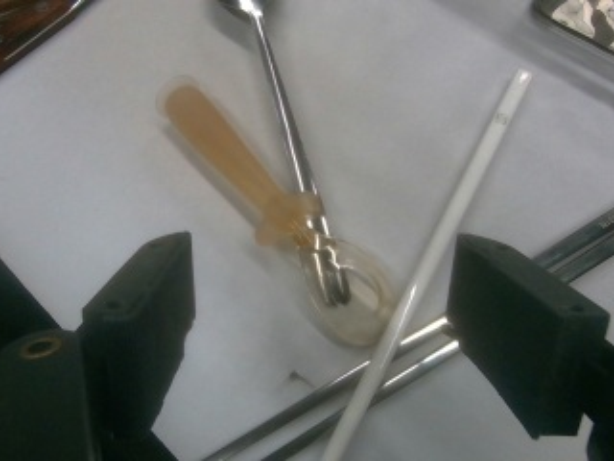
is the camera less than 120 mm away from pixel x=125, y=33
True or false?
false
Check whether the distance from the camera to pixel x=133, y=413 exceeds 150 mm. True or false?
false
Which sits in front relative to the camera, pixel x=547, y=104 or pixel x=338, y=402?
Pixel x=338, y=402 is nearer.
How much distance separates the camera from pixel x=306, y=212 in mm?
The camera is 151 mm from pixel x=306, y=212.
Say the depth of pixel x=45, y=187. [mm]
169 mm, roughly.
